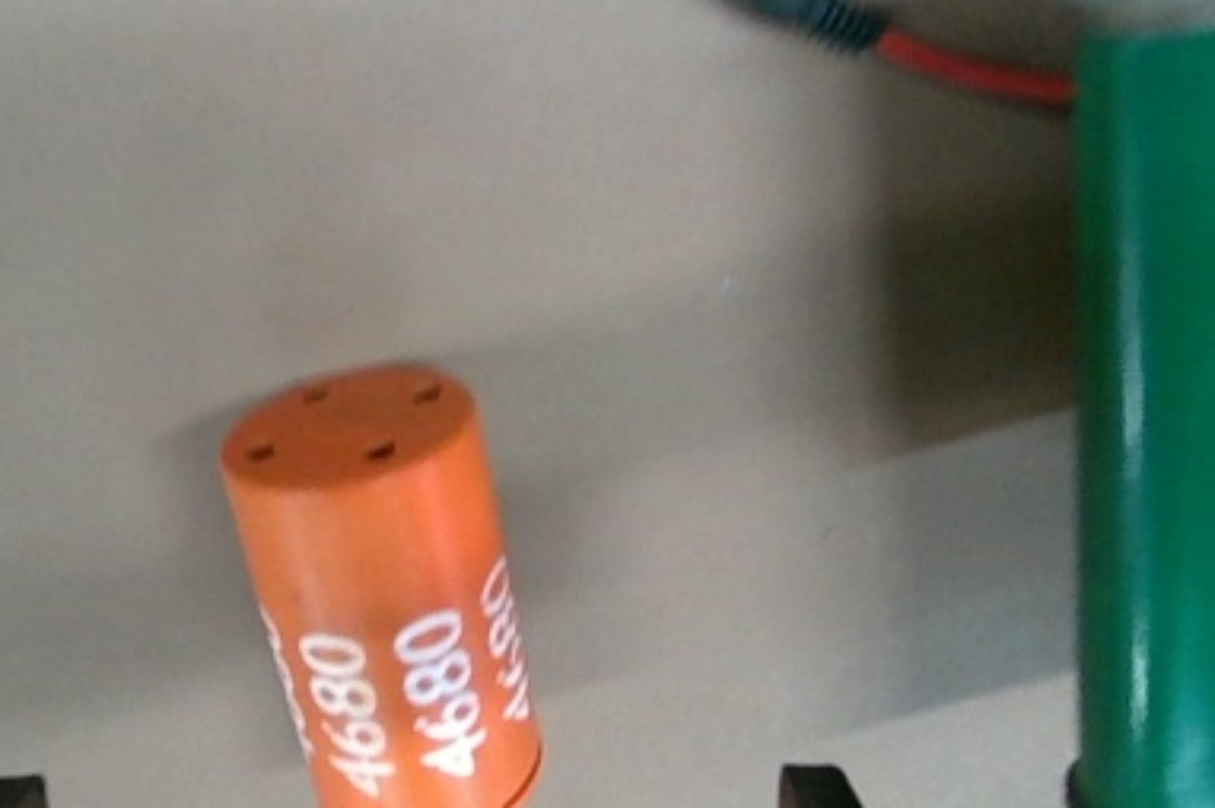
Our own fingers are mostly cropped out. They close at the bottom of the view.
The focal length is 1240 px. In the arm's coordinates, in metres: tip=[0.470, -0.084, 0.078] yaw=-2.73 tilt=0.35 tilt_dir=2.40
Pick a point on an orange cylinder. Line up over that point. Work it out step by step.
Orange cylinder: pixel (357, 475)
Spot straight below the gripper: (396, 600)
Gap right in the image ≈ -0.005 m
Gap up in the image ≈ 0.023 m
Image right, in the arm's axes = (cos(yaw), sin(yaw)) = (cos(-2.73), sin(-2.73)) = (-0.916, -0.400)
Image up, in the arm's axes = (-sin(yaw), cos(yaw)) = (0.400, -0.916)
Move = gap right × image right + gap up × image up = -0.005 × (-0.916, -0.400) + 0.023 × (0.400, -0.916) = (0.014, -0.019) m
New position = tip + move = (0.470, -0.084) + (0.014, -0.019) = (0.484, -0.103) m
Distance to move = √(0.014² + (-0.019)²) = 0.024 m
Lined up before moving (within 0.02 m)? 0.024 ≥ 0.02, so no
